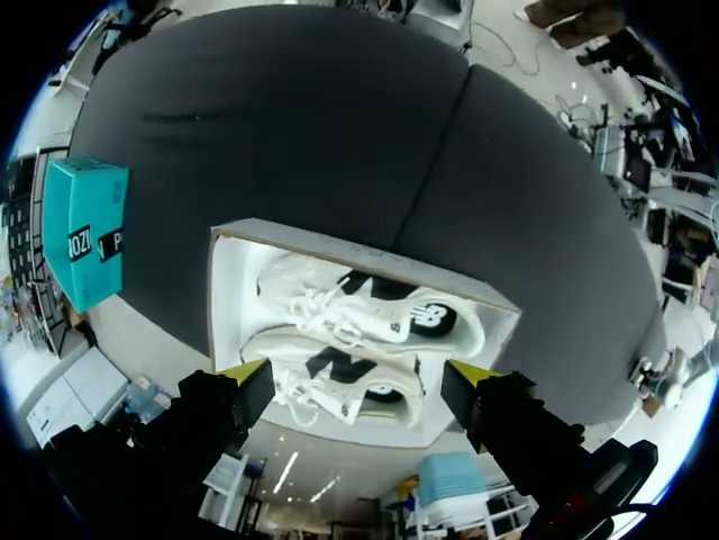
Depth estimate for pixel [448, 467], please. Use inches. 59.4
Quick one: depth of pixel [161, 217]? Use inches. 12.2
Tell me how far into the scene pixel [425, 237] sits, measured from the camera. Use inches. 12.6
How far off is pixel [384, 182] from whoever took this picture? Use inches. 11.7
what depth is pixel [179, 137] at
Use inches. 10.5
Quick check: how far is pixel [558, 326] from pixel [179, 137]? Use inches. 32.2
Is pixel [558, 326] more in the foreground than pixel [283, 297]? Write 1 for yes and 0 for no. 0
